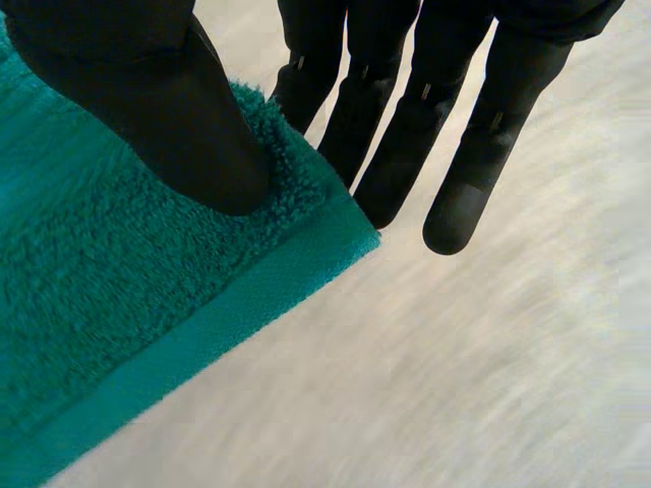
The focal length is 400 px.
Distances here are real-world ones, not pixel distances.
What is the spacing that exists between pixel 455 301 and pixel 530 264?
10.6 centimetres

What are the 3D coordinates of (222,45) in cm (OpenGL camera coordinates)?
(-13.1, 25.8, -52.6)

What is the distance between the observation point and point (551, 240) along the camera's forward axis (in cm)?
49.9

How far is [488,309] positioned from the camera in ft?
1.60

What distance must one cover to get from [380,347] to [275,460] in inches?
7.10

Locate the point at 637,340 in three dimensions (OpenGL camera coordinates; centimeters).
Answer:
(38.7, -12.2, -48.7)

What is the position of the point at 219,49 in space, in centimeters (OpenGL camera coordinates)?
(-13.5, 25.3, -52.5)

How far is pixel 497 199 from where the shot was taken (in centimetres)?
50.4

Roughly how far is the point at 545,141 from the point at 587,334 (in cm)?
24.8

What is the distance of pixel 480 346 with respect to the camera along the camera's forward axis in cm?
48.3

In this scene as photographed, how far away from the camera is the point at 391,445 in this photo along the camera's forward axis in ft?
1.53

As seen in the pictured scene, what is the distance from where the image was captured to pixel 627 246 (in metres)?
0.50

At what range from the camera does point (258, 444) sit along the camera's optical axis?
467 millimetres

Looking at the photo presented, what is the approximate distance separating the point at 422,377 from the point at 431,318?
71mm

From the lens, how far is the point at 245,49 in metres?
0.53

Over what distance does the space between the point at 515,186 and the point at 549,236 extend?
0.08m

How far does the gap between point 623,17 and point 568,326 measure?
42.6cm

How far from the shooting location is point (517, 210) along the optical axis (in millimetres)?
503
